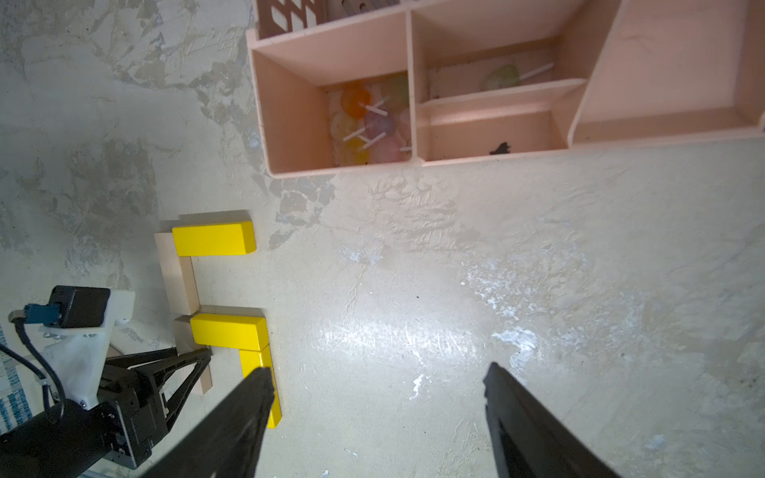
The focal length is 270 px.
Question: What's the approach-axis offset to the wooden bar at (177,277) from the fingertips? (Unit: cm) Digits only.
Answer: 18.8

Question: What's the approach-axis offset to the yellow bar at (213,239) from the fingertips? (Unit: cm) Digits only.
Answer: 18.1

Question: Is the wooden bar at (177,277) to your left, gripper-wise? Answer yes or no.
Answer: Yes.

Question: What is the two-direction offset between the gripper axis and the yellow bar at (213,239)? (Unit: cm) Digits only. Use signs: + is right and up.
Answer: -17.1, -3.7

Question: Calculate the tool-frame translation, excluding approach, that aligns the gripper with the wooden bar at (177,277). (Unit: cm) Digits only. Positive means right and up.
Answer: -22.9, -8.5

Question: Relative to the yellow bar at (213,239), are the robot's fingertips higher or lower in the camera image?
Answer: Lower.

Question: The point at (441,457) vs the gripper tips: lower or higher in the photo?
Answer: Lower.

